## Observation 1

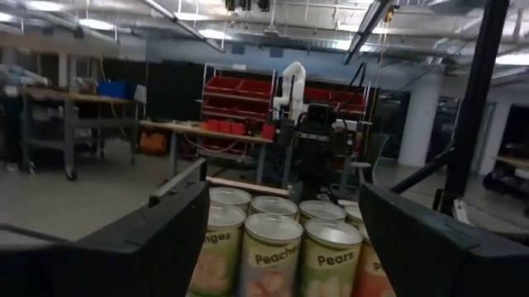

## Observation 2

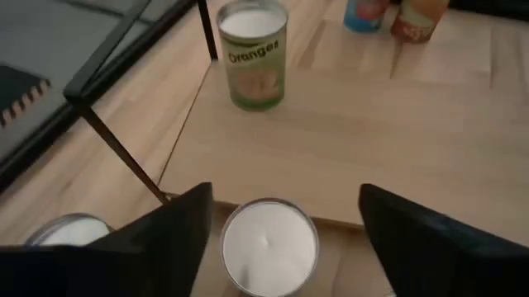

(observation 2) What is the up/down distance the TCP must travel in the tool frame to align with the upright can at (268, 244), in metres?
A correction of 0.070 m down.
